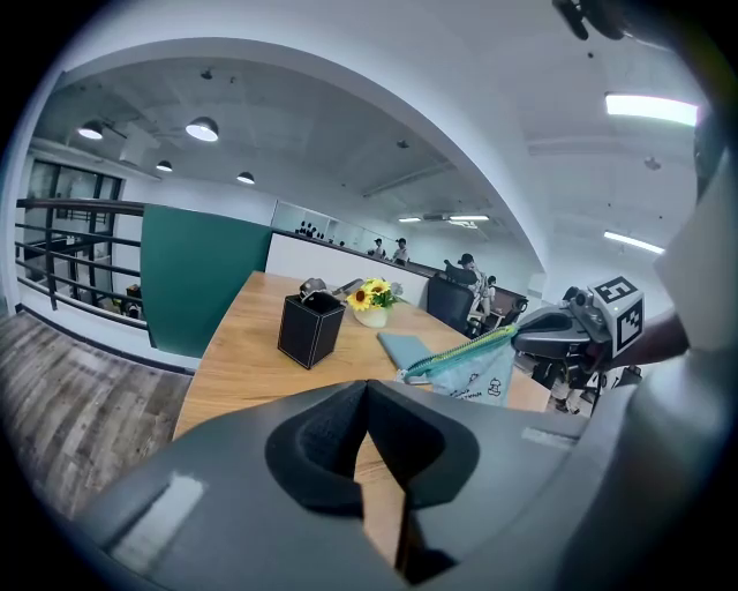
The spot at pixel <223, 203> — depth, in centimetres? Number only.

365.4

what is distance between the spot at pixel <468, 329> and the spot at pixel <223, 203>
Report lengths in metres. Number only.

6.306

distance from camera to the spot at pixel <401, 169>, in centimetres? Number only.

333.0

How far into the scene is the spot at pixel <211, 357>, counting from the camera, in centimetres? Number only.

23.4

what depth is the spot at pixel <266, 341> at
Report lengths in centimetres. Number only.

34.0

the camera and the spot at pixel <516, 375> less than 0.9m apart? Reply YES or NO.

YES

